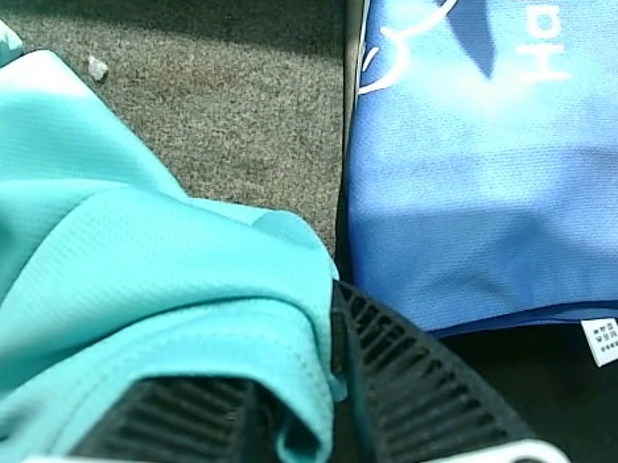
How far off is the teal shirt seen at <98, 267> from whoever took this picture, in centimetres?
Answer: 12.6 centimetres
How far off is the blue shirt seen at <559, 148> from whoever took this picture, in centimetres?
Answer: 21.3 centimetres
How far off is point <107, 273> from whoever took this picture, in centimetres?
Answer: 12.4 centimetres
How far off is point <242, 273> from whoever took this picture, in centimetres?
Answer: 12.5 centimetres
